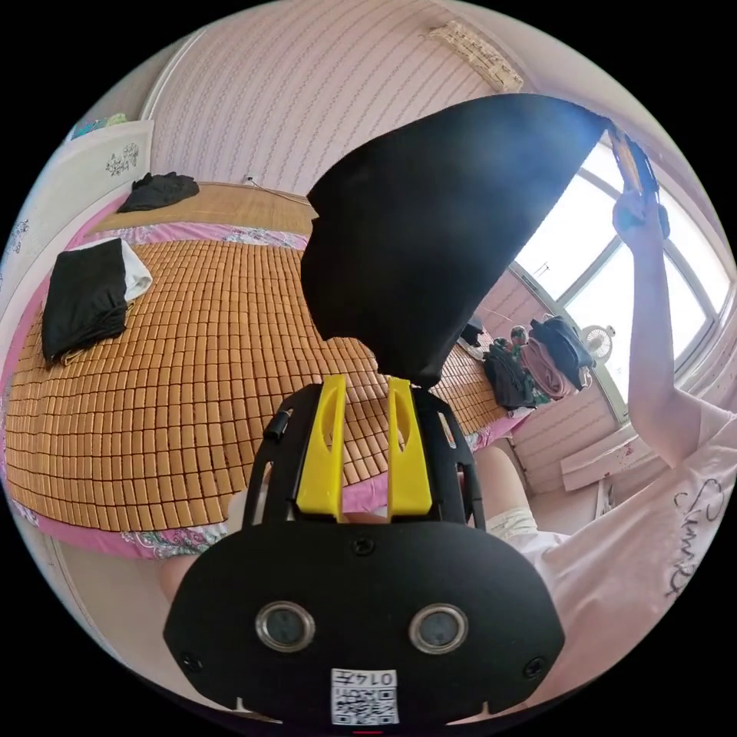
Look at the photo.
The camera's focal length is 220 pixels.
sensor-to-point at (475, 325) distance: 90 cm
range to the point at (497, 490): 43 cm
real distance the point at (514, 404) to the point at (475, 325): 39 cm
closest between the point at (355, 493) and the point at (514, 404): The point at (355, 493)
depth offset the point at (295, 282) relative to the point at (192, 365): 29 cm
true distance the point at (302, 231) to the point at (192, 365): 89 cm
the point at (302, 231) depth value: 89 cm
